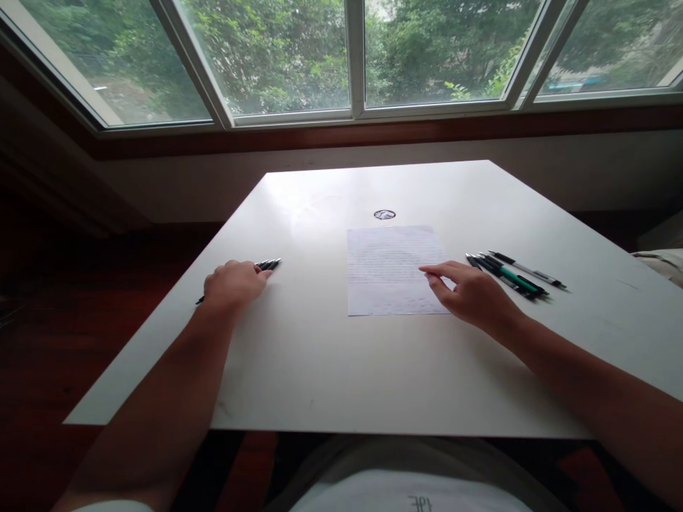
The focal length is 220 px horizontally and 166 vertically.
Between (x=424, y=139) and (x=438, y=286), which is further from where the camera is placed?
(x=424, y=139)

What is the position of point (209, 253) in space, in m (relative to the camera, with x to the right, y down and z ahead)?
(-0.325, -0.008, 0.550)

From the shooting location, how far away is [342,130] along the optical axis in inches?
47.03

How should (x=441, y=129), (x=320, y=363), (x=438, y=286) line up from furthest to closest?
(x=441, y=129) → (x=320, y=363) → (x=438, y=286)

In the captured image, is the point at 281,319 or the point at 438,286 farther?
the point at 281,319

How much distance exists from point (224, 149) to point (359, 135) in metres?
0.803

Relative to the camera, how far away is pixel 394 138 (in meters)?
1.233

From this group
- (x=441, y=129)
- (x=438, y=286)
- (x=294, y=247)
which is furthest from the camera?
(x=441, y=129)

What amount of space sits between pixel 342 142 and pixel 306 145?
0.214 m

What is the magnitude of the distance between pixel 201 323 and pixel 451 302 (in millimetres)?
330

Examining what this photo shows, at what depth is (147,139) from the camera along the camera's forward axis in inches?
49.65

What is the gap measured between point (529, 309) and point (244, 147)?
1614 mm

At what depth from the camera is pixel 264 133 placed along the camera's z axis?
1.207 meters

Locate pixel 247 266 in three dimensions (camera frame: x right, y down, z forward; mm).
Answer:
(-161, 24, 383)

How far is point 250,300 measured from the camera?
0.334 m

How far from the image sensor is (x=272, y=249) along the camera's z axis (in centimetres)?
53.2

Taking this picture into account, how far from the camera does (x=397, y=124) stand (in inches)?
45.15

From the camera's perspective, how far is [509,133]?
1.127 meters

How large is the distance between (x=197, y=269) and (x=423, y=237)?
53.1cm

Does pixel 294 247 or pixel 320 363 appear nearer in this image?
pixel 320 363

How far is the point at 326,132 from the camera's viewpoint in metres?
1.202

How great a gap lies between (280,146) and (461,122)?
0.991 meters

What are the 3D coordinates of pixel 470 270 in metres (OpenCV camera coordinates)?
(0.172, 0.026, 0.293)
